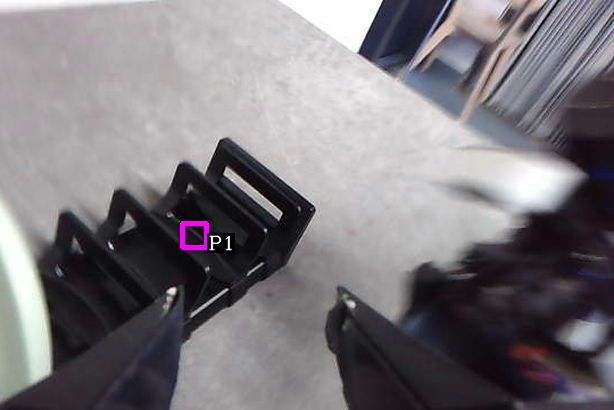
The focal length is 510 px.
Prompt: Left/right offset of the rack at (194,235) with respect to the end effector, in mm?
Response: 60 millimeters left.

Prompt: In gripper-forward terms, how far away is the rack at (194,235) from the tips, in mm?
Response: Approximately 321 millimeters.

